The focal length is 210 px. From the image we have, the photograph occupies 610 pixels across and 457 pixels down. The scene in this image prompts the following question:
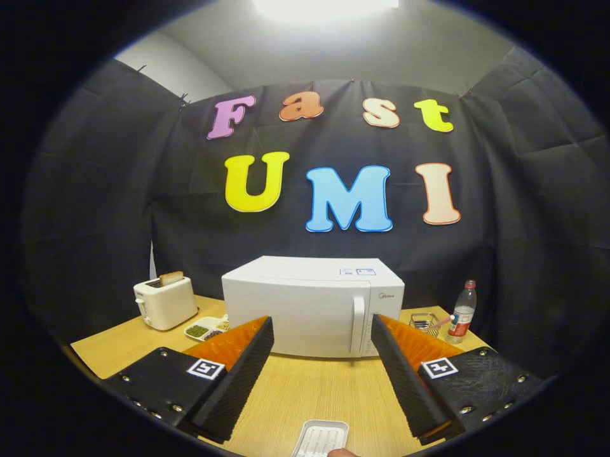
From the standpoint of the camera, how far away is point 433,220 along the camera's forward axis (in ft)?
2.232

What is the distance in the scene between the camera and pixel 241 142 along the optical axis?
0.904 meters

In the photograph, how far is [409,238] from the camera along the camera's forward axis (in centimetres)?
70.7

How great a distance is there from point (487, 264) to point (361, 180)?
64.4 centimetres

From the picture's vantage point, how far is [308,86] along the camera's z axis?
0.886m

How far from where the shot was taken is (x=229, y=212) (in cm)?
87.4

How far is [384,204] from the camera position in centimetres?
75.1

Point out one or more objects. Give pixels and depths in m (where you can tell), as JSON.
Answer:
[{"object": "white microwave", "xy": [312, 304], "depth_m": 0.382}, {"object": "toaster", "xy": [165, 302], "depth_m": 0.477}, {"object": "upright handle", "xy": [357, 325], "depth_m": 0.362}, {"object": "bottle", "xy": [462, 312], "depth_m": 0.362}, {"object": "small white tray", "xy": [320, 438]}, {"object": "glass", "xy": [424, 322]}]

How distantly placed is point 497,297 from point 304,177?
37.67 inches

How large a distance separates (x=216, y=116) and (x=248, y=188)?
0.586 m

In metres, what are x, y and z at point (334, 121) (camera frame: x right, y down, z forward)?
(0.122, -0.568, 0.835)

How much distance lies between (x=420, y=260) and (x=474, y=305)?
33.1cm

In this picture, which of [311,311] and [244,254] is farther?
[244,254]

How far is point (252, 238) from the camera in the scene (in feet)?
2.798

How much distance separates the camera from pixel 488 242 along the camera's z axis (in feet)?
1.858

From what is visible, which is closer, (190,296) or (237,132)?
(190,296)

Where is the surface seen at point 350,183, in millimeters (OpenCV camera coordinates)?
(177, -208, 793)

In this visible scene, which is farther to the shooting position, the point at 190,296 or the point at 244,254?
the point at 244,254
